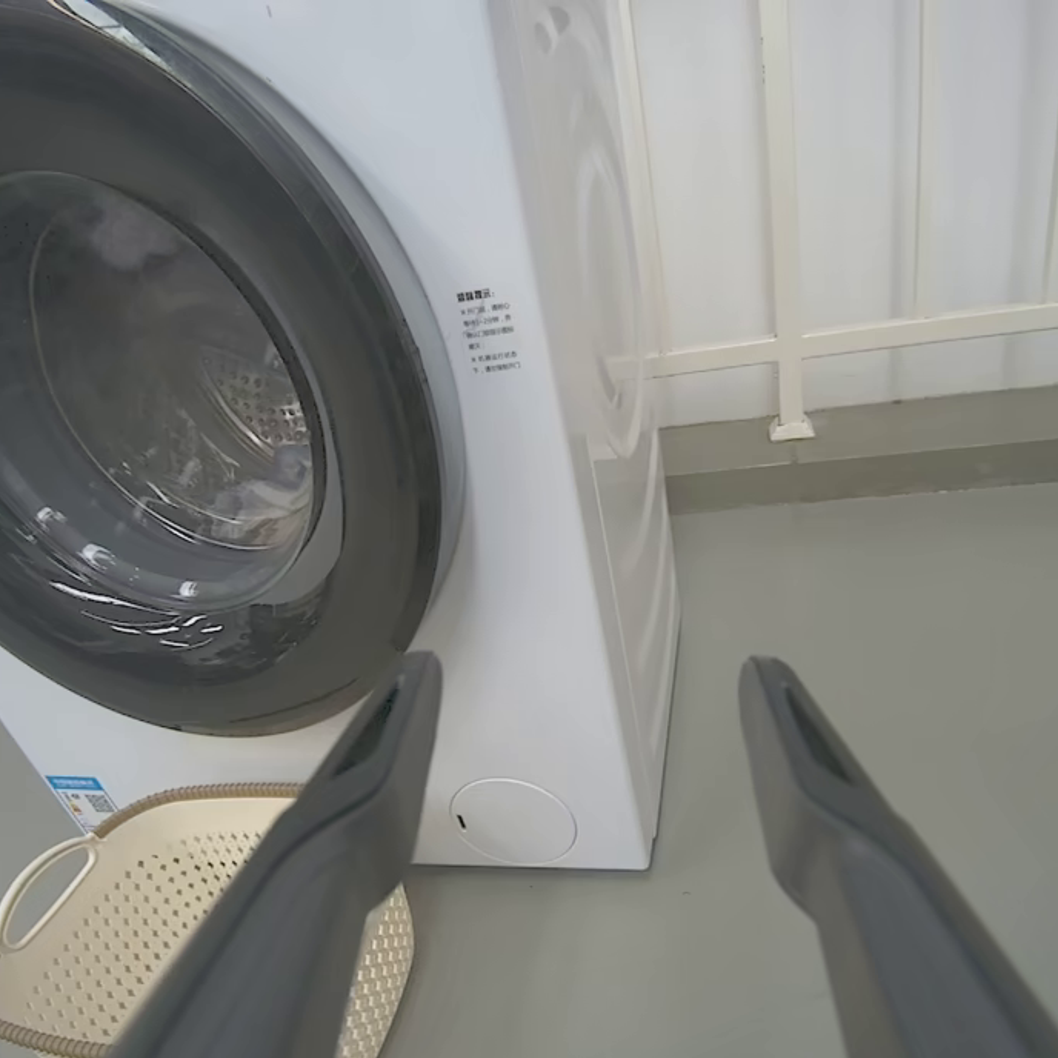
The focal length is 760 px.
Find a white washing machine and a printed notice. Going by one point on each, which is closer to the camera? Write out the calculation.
White washing machine: pixel (174, 259), depth ≈ 46.1 cm
Printed notice: pixel (482, 305), depth ≈ 40.9 cm
Comparison: 40.9 < 46.1
Answer: printed notice
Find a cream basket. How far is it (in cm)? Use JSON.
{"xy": [57, 986], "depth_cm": 54.7}
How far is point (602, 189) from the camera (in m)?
0.58
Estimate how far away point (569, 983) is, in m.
0.55
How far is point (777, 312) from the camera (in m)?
1.09
